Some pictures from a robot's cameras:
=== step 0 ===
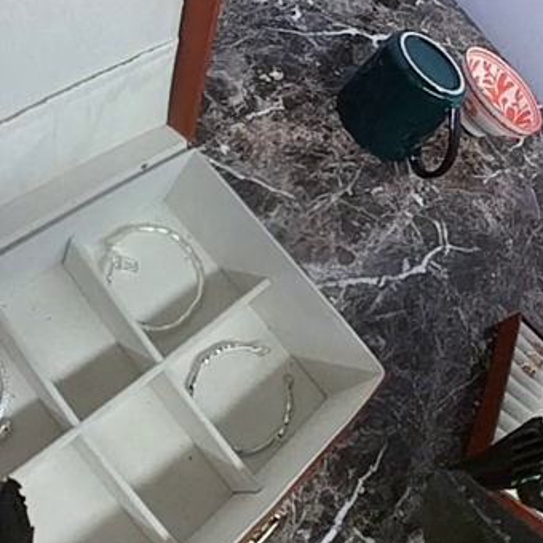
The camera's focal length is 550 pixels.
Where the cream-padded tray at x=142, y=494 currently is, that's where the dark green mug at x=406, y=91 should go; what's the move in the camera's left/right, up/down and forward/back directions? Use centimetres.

18.9 centimetres to the left, then 24.5 centimetres down, then 14.8 centimetres back

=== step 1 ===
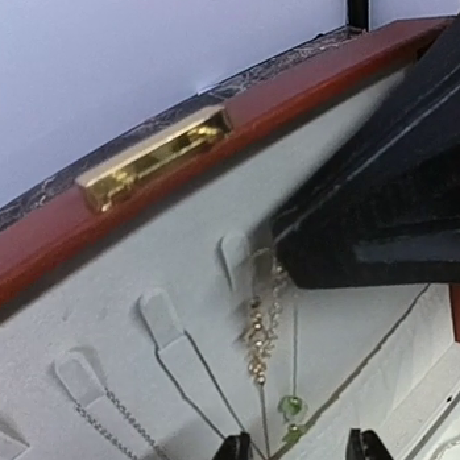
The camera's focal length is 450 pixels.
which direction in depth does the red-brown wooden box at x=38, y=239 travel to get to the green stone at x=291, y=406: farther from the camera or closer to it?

farther

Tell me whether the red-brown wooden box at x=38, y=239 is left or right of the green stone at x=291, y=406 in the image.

left

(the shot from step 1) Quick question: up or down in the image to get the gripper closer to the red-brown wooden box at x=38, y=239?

up

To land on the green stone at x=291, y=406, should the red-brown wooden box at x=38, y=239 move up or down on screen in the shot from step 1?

down

